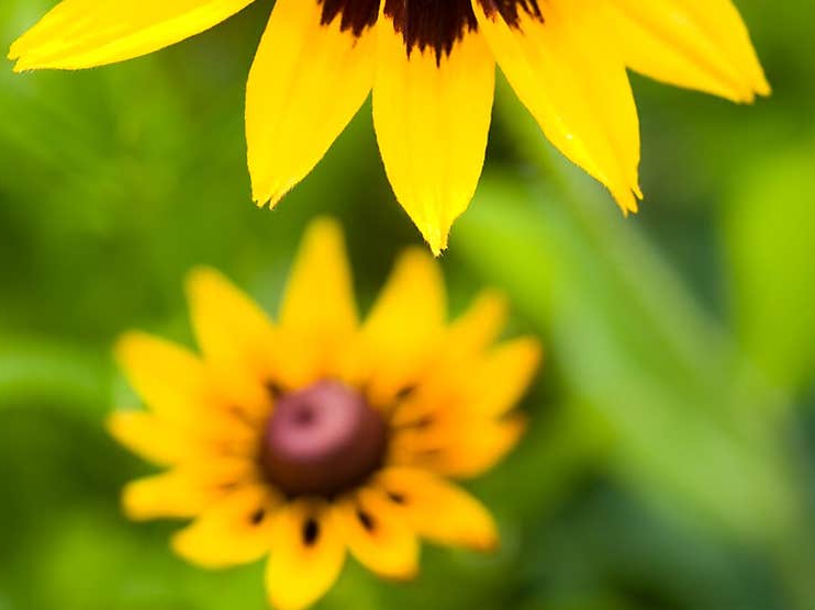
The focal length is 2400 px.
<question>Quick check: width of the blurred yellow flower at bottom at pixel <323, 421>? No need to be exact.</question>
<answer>5 cm</answer>
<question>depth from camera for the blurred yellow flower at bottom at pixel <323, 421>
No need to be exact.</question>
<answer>26 cm</answer>
